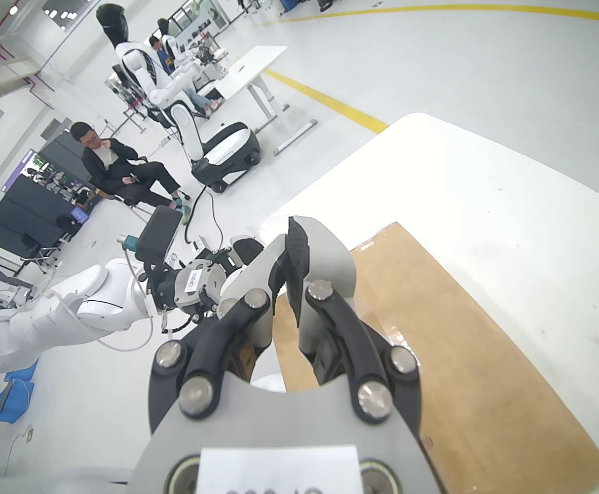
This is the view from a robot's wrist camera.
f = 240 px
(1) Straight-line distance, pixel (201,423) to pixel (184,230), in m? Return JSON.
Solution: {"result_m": 2.37}
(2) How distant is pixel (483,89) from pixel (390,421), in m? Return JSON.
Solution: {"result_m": 1.98}
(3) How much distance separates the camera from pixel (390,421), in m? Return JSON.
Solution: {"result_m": 0.06}
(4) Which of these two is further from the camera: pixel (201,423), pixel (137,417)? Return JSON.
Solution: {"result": "pixel (137,417)"}
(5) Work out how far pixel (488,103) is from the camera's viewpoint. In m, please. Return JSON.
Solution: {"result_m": 1.27}
